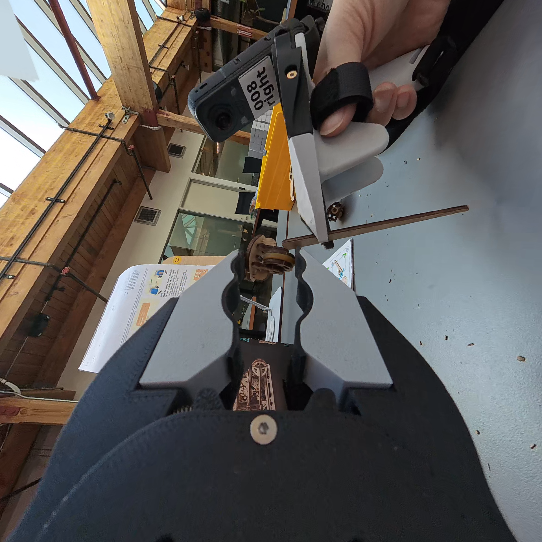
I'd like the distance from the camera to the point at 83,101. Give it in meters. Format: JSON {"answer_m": 4.21}
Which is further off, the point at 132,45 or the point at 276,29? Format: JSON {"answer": "point at 132,45"}
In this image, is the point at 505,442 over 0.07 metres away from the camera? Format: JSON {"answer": true}
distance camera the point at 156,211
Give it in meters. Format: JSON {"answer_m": 4.90}
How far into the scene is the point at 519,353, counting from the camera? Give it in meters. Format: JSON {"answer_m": 0.10}
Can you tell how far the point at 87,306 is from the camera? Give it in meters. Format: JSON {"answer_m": 3.83}
